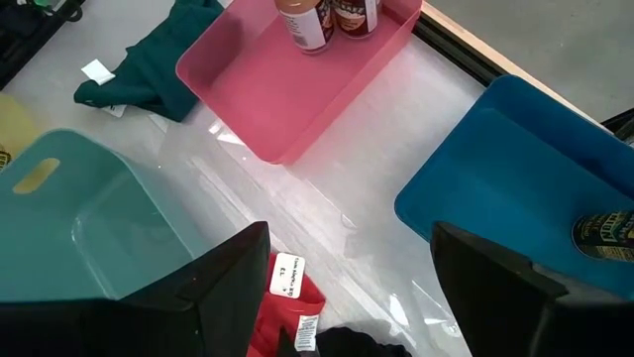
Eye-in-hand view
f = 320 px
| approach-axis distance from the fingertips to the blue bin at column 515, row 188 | 24 cm |
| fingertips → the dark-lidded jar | 32 cm |
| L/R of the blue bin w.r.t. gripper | Right |
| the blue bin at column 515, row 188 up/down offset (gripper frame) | Down: 8 cm |
